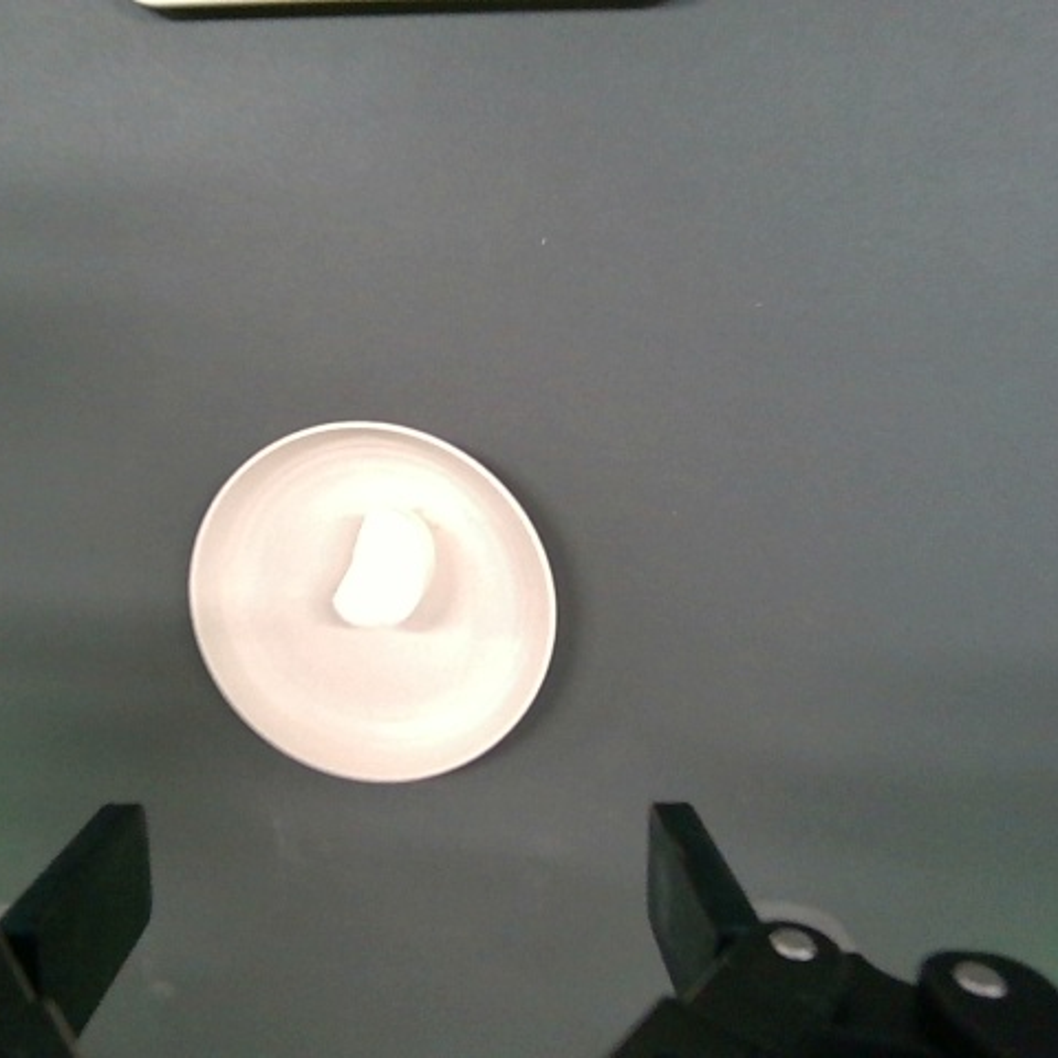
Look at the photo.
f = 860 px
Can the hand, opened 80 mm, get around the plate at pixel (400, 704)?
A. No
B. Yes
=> A
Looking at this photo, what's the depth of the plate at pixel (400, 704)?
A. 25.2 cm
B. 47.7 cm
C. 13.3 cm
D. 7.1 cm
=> B
